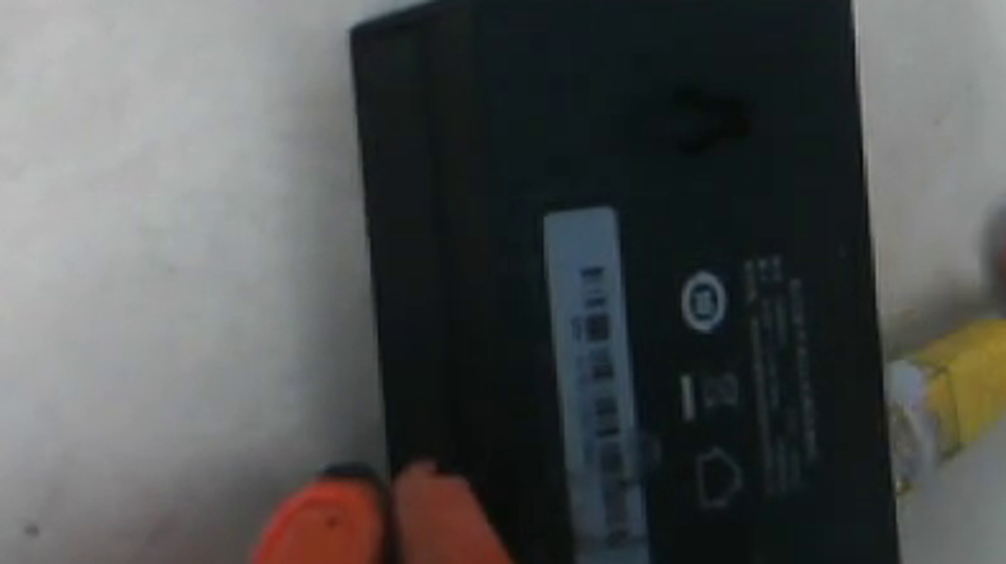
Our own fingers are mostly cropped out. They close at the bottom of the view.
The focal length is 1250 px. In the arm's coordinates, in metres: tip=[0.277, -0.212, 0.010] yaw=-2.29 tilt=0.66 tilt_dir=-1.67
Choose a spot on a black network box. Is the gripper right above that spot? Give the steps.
Black network box: at (616, 182)
Going straight down, the gripper lands at: (327, 527)
Gap right in the picture ≈ 0.021 m
Gap up in the picture ≈ 0.035 m
Picture right, in the arm's axes = (cos(yaw), sin(yaw)) = (cos(-2.29), sin(-2.29)) = (-0.659, -0.752)
Picture up, in the arm's axes = (-sin(yaw), cos(yaw)) = (0.752, -0.659)
Move = gap right · picture right + gap up · picture up = 0.021 · (-0.659, -0.752) + 0.035 · (0.752, -0.659) = (0.012, -0.039) m
New position = tip + move = (0.277, -0.212) + (0.012, -0.039) = (0.289, -0.251) m
Length of the move = √(0.012² + (-0.039)²) = 0.041 m
Lined up (within 0.02 m)? 0.041 ≥ 0.02, so no
